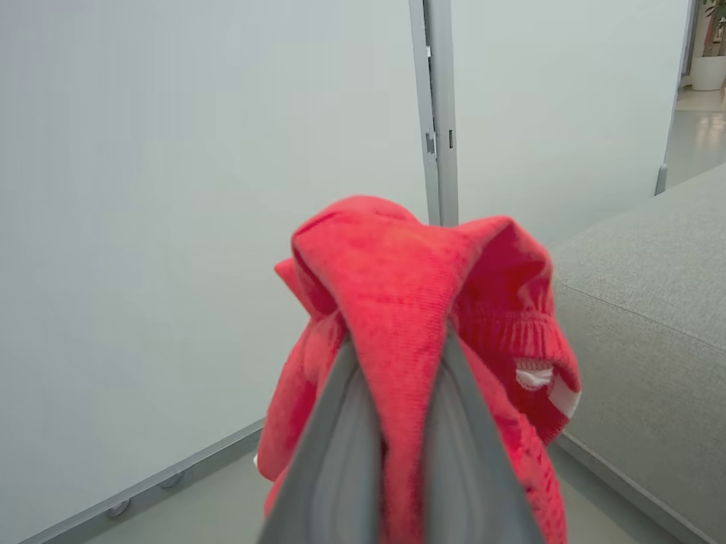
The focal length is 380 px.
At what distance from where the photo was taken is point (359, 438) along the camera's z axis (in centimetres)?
6.6

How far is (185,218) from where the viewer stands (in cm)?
50.5

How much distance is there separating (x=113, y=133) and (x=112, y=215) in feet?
0.31

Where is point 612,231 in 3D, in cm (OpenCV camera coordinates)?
(36.3, -5.9, 52.3)

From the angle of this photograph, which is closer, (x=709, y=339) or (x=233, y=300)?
(x=709, y=339)

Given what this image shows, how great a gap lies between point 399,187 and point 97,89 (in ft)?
1.42

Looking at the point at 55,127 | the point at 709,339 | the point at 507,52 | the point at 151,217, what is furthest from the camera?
the point at 507,52

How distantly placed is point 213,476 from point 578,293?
645mm

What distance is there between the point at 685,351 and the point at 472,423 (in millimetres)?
420

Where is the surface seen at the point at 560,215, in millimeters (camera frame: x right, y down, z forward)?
(498, -142, 918)

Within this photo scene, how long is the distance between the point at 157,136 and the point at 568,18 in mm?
790

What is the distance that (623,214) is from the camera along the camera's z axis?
577mm

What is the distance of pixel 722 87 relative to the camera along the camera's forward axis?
10.517 ft

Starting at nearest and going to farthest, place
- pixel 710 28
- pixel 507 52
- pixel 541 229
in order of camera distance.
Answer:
pixel 507 52 → pixel 541 229 → pixel 710 28

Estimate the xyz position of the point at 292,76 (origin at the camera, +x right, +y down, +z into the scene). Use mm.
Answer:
(-95, -266, 509)

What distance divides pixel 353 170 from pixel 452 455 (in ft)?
1.89

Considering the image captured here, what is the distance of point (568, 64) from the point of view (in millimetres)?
751

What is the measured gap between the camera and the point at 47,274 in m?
0.45

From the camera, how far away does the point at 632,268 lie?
0.43 metres

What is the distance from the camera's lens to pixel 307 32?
1.637 feet

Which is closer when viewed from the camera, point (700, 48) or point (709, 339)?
point (709, 339)

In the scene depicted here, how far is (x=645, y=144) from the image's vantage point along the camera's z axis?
1.01 m

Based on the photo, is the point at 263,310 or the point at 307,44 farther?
the point at 263,310
